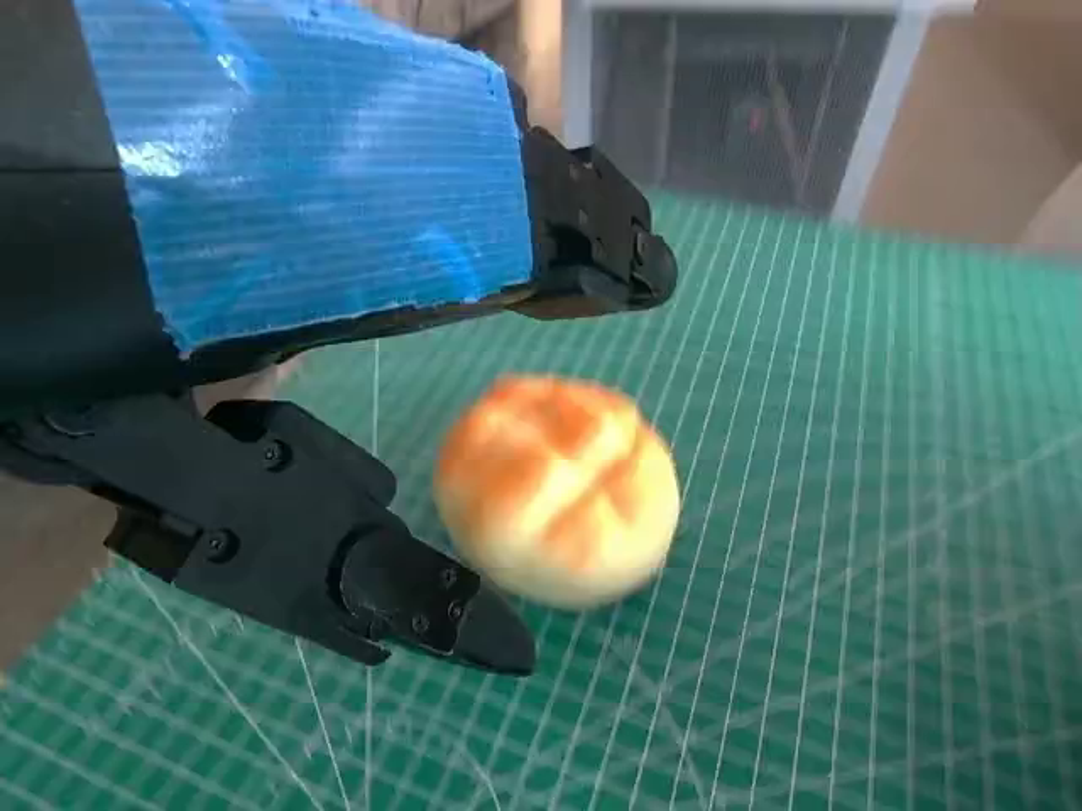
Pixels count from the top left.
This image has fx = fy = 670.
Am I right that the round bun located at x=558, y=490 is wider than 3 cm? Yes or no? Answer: Yes.
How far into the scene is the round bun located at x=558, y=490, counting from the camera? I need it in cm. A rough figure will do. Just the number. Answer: 19
